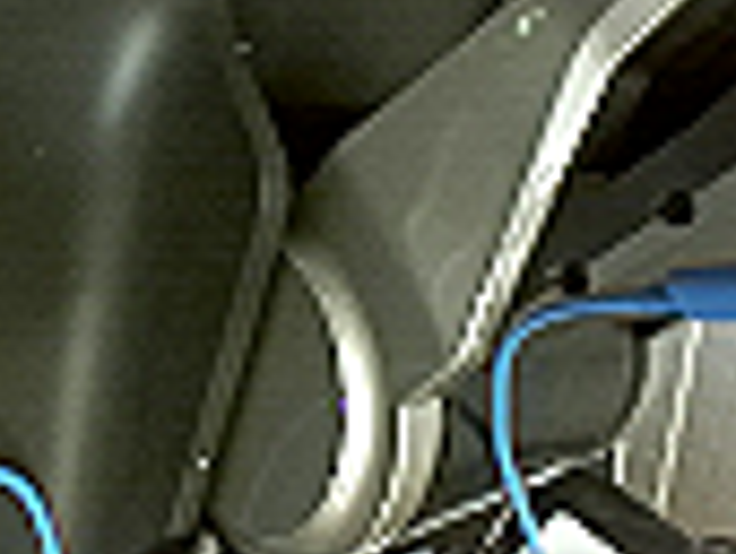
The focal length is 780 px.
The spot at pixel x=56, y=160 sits 22cm from the camera.
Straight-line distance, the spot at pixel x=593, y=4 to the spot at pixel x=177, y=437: 18cm.
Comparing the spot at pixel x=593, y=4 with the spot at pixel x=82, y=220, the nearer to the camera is the spot at pixel x=593, y=4.
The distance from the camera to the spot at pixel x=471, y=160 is 21cm.
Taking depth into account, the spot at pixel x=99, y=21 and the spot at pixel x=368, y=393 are 13cm apart.
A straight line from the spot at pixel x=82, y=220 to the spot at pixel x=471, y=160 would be 12cm long.
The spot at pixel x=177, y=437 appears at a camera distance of 25cm.
